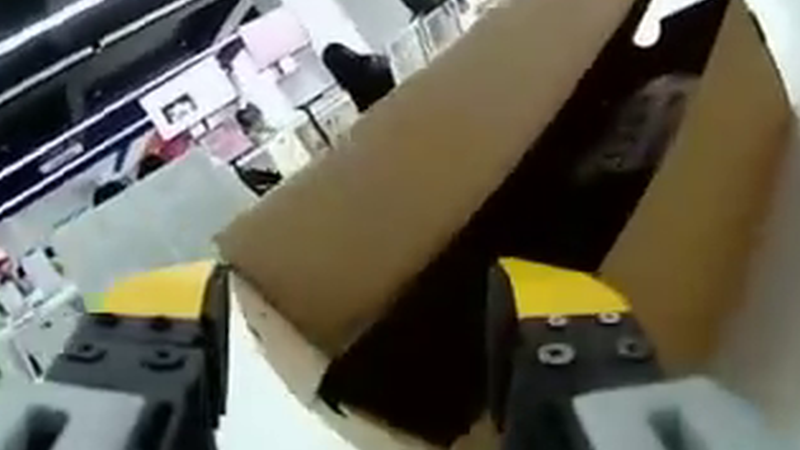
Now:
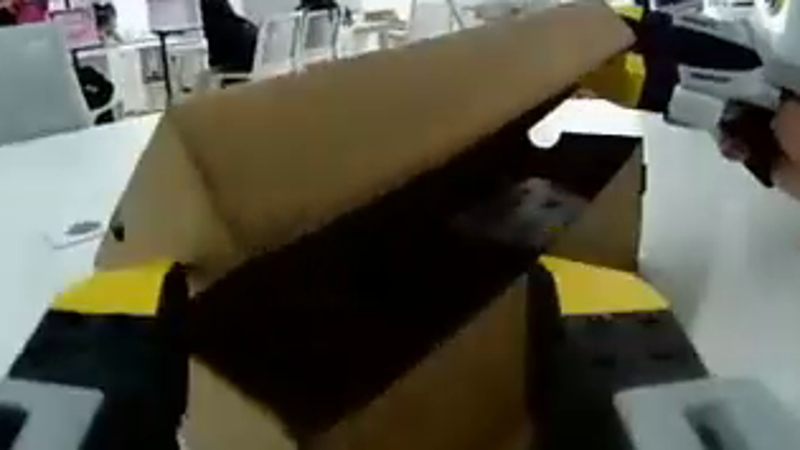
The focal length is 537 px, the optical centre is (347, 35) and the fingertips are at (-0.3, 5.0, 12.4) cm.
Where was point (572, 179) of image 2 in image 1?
[686, 63]
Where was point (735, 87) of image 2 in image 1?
out of view
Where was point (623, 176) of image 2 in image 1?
[727, 36]
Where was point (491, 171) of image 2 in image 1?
[597, 105]
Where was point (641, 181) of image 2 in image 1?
[757, 30]
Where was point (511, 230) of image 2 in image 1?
[642, 148]
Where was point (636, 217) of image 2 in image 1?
[771, 66]
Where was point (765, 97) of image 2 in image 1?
out of view
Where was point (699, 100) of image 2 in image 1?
out of view
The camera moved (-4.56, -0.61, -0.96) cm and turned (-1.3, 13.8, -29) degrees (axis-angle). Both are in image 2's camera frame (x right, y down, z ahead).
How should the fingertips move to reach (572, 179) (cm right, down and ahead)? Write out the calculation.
In image 1: (686, 63)
Lens distortion: too large to triangulate
Depth by eye ≈ 33.3 cm
Right of the camera ≈ 15.3 cm
Down from the camera ≈ 9.8 cm
From the fingertips = (right, down, depth) − fingertips = (15.3, 9.8, 33.3) − (-0.3, 5.0, 12.4) = (15.6, 4.8, 20.9) cm
Would the fingertips close on that exact spot? no
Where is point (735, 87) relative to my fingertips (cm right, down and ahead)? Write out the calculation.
In image 1: out of view, so can't triangulate
Depth by eye ≈ 24.6 cm
Right of the camera ≈ 22.1 cm
Down from the camera ≈ 3.0 cm
From the fingertips = (right, down, depth) − fingertips = (22.1, 3.0, 24.6) − (-0.3, 5.0, 12.4) = (22.4, -2.0, 12.2) cm
Would the fingertips close on that exact spot? no
